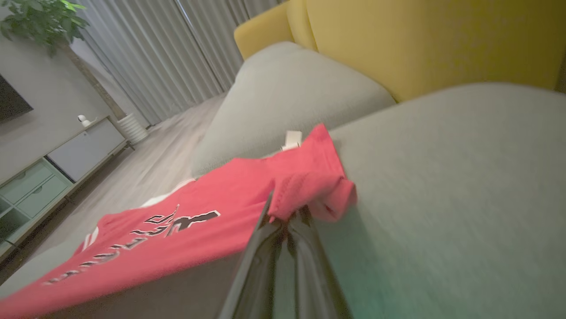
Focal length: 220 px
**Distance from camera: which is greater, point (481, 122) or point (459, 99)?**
point (459, 99)

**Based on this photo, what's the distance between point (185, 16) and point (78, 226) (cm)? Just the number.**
285.2

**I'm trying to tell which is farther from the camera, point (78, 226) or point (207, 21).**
point (207, 21)

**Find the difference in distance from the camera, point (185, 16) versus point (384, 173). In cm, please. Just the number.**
263.7

